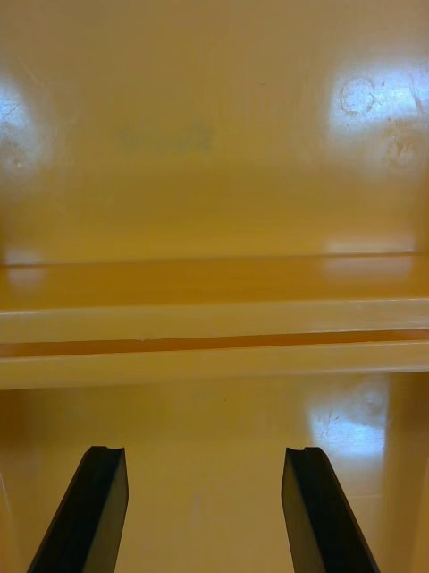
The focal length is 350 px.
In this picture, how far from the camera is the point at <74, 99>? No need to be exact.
179 mm
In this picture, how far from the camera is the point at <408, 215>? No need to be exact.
200 mm
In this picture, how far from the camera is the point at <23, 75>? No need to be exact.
175 mm
